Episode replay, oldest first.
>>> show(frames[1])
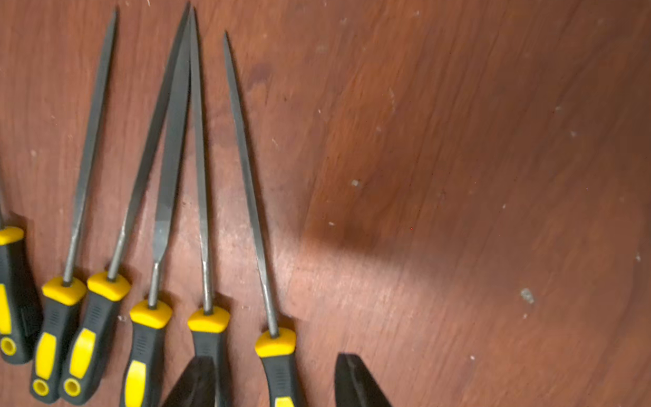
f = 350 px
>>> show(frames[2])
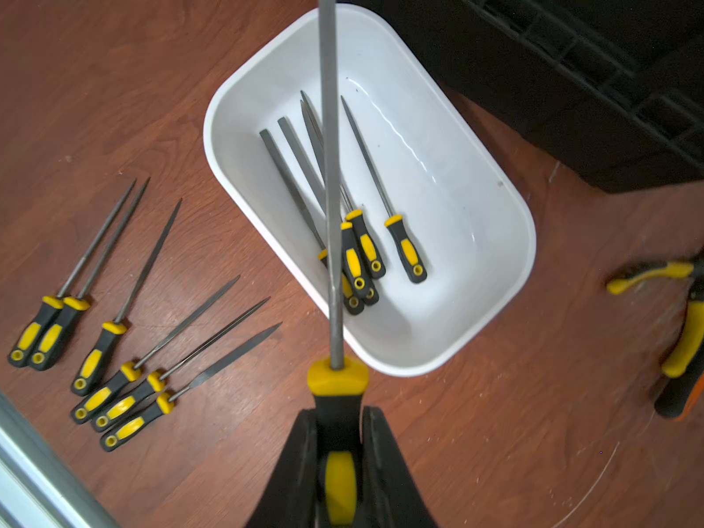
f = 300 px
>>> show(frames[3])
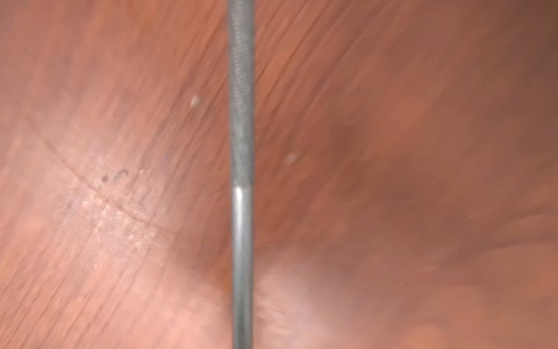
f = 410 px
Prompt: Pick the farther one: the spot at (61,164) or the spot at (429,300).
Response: the spot at (429,300)

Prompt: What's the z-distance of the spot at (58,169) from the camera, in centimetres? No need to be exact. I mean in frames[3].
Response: about 12 cm

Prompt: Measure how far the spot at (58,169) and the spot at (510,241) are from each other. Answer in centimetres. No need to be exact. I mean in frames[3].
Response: about 14 cm

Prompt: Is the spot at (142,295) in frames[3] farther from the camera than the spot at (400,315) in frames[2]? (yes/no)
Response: no

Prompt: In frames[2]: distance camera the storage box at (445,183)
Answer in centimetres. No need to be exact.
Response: about 28 cm

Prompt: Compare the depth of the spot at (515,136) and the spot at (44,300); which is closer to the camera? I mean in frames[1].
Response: the spot at (515,136)

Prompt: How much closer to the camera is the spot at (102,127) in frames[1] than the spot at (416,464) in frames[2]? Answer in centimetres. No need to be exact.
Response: 15 cm

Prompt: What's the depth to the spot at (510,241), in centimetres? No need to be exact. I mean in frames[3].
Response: about 14 cm

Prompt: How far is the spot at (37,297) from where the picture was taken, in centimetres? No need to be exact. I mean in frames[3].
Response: about 13 cm

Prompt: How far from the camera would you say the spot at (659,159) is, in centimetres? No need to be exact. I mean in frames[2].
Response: about 21 cm

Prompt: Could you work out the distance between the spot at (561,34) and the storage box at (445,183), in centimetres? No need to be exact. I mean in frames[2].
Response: about 12 cm

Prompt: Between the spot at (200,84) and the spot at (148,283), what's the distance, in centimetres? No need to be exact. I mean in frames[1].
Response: about 9 cm

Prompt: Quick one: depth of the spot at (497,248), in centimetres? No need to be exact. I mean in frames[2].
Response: about 26 cm

